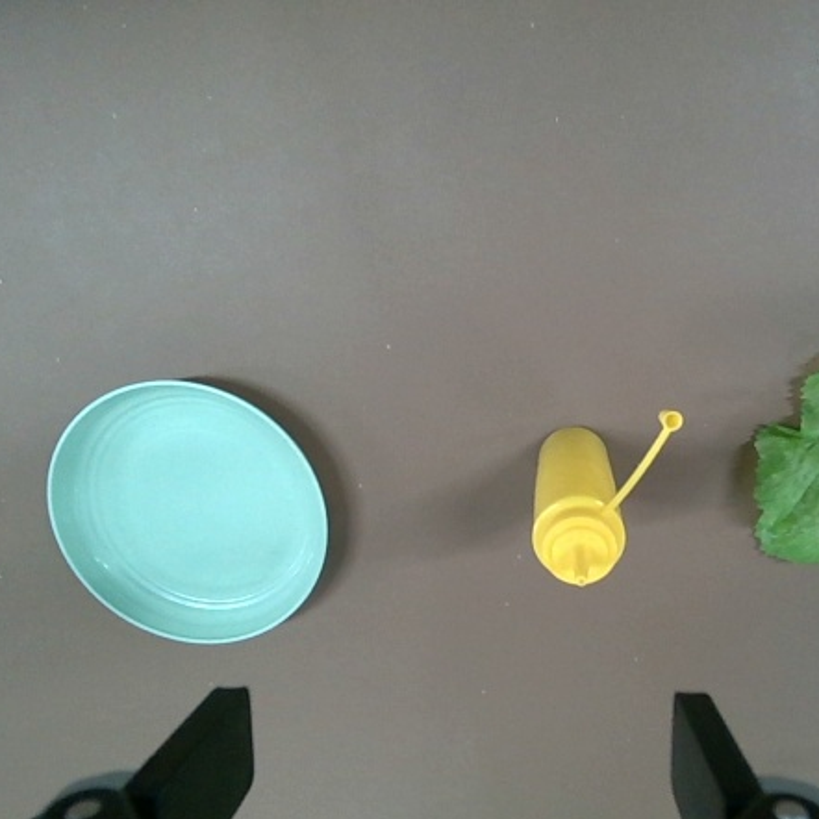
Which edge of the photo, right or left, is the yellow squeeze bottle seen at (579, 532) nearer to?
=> right
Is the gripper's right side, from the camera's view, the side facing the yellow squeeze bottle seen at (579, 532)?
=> yes
